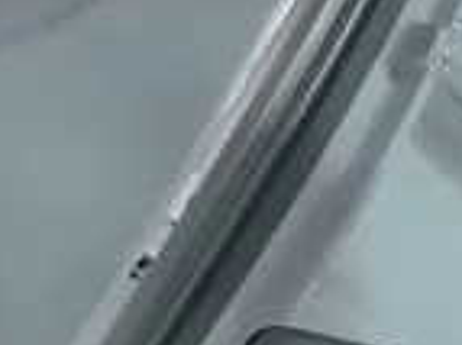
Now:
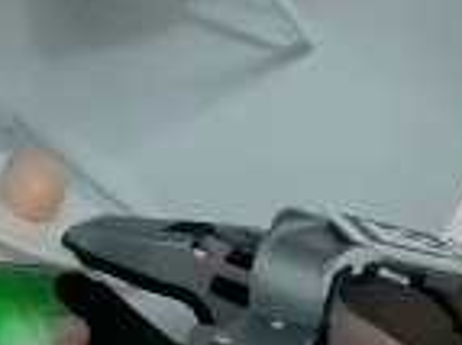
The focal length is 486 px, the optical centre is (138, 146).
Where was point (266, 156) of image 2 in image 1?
[58, 88]
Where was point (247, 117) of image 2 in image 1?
[44, 55]
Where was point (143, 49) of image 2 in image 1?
out of view
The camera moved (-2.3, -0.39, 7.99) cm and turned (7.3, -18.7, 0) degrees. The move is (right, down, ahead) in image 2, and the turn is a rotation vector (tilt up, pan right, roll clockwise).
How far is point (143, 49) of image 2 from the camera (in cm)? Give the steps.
In image 1: out of view, so can't triangulate
Depth by eye ≈ 44.3 cm
